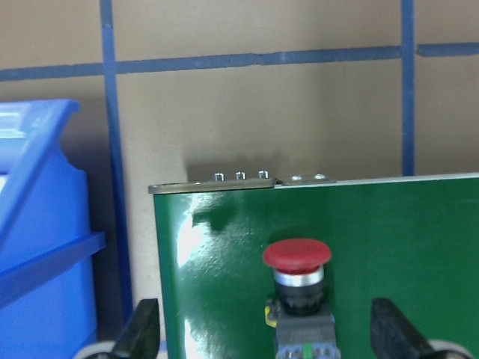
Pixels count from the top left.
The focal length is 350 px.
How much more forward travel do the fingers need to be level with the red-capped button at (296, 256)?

about 5.4 cm

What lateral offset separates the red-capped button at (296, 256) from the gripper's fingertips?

right 2.1 cm

